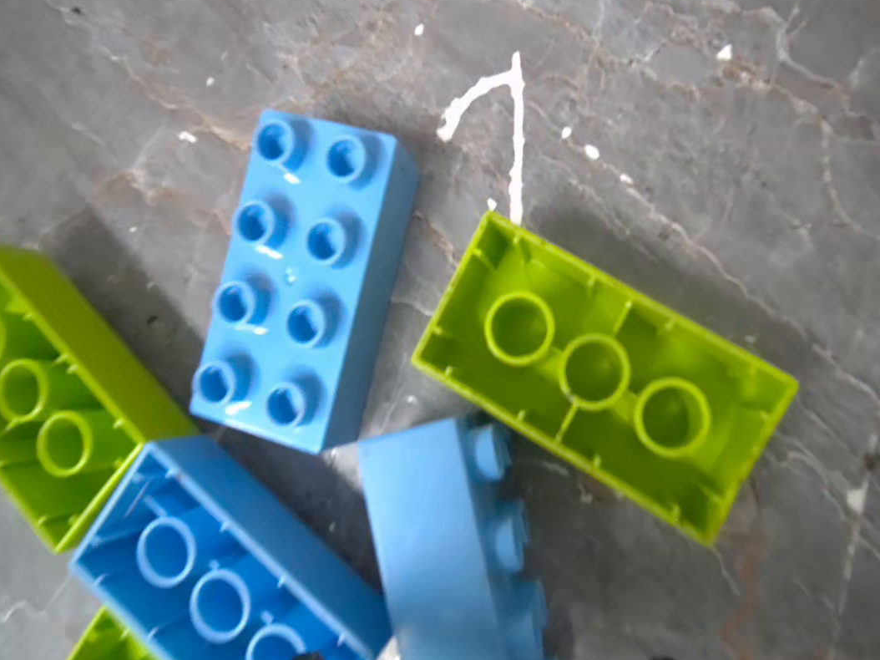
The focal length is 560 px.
**From the point of view of a person staring straight into this camera, is the lime green studded plastic brick @ (605, 377) toward their right or left?**
Left

**Is the strip of image to the left of the lime green studded plastic brick @ (605, 377) narrower than the strip to its right?**
No

